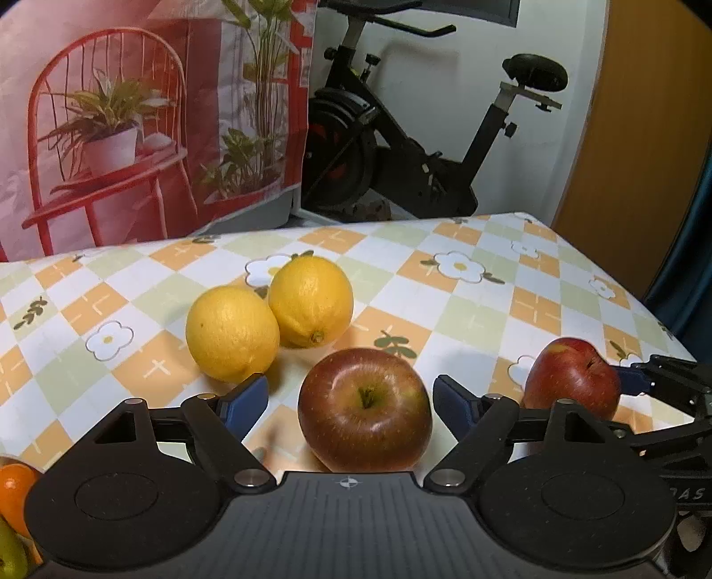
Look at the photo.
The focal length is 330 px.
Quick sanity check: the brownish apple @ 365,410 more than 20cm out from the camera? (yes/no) No
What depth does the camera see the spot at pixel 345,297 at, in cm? Around 21.1cm
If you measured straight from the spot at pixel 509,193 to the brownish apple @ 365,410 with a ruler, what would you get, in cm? Around 135.0cm
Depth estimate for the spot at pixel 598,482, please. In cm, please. Around 4.6cm
